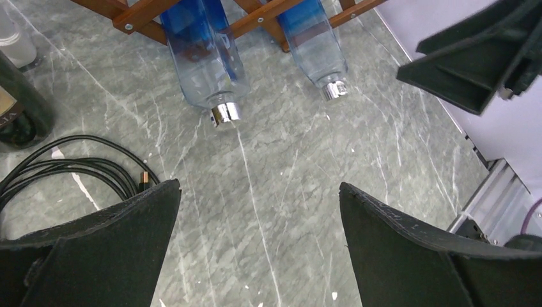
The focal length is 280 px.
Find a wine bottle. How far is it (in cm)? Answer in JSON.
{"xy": [25, 109], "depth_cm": 25.2}
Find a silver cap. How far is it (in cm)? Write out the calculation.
Location: (333, 89)
Endpoints: (323, 93), (345, 86)
Size in pixels = √((345 − 323)² + (93 − 86)²) = 23 px
Actual size ≈ 2.9 cm
Distance = focal length × actual size ÷ size in pixels = 280 × 2.9 ÷ 23 = 35.3 cm
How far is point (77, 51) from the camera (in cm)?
34.1
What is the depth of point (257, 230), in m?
0.362
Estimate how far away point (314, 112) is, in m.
0.443
